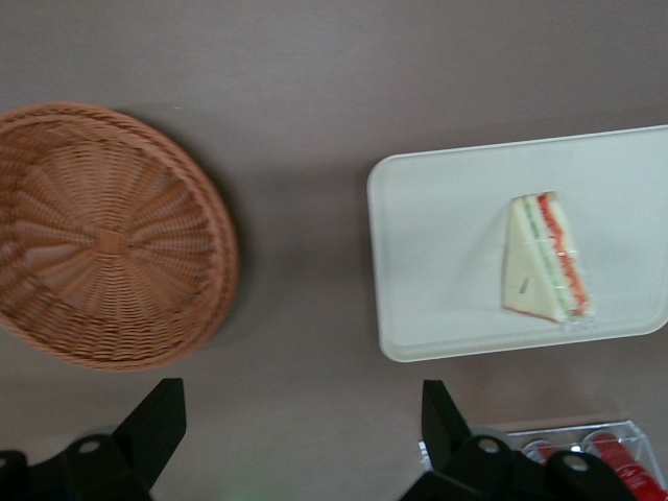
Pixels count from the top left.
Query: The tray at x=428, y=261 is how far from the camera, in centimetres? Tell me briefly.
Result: Relative to the camera, the tray at x=428, y=261 sits at a depth of 48.7 centimetres.
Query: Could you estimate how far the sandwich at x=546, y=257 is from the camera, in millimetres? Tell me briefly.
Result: The z-distance from the camera to the sandwich at x=546, y=257 is 425 millimetres.
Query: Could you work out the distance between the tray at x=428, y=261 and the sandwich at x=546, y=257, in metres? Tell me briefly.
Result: The sandwich at x=546, y=257 lies at a distance from the tray at x=428, y=261 of about 0.127 metres.
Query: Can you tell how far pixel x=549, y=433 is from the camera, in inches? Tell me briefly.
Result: Along the camera's viewing axis, pixel x=549, y=433 is 23.2 inches out.
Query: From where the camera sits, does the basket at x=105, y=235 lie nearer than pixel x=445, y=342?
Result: Yes.
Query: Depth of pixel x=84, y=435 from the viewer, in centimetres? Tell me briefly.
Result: The camera sees pixel x=84, y=435 at a depth of 56.9 centimetres.
